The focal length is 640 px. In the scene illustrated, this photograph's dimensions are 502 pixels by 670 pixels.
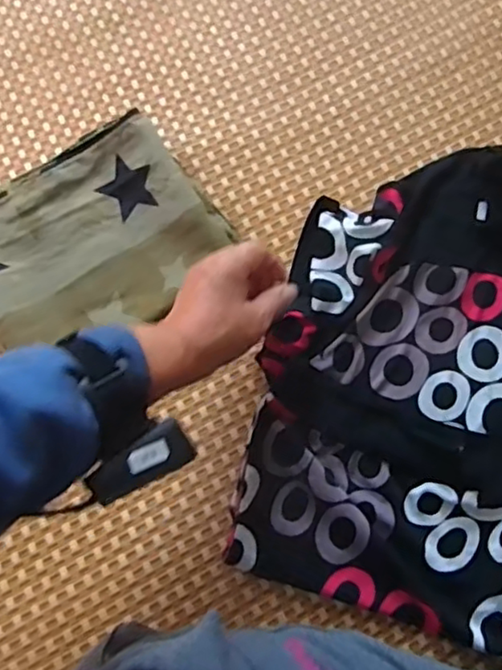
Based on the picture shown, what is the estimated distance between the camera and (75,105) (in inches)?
25.65

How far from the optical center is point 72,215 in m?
0.610

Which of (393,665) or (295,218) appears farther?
(295,218)

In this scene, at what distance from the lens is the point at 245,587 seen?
1.826 ft

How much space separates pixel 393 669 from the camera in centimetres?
45.0

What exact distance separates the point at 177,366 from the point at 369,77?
14.12 inches

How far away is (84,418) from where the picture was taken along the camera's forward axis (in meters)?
0.409

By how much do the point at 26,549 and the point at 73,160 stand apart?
0.339 metres

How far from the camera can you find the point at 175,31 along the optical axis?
25.65 inches

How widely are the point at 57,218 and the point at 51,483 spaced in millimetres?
283

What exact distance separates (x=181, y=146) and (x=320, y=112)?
13.8 centimetres

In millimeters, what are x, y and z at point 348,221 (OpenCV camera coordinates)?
(89, -104, 571)

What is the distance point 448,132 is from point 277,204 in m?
0.181

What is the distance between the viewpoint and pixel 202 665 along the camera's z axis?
0.434 m

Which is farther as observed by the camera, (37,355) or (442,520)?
(442,520)

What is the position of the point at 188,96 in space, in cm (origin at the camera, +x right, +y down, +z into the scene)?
(-5.9, -23.6, 63.8)

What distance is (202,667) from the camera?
43.3 centimetres

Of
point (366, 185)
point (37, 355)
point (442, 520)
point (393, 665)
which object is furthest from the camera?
point (366, 185)

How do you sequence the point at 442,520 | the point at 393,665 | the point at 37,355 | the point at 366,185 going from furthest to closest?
the point at 366,185 → the point at 442,520 → the point at 393,665 → the point at 37,355

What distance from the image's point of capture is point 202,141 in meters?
0.627

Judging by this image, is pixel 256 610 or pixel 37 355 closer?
pixel 37 355

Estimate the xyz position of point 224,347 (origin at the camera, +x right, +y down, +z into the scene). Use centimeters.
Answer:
(-1.7, 0.8, 47.6)

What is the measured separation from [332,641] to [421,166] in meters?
0.412
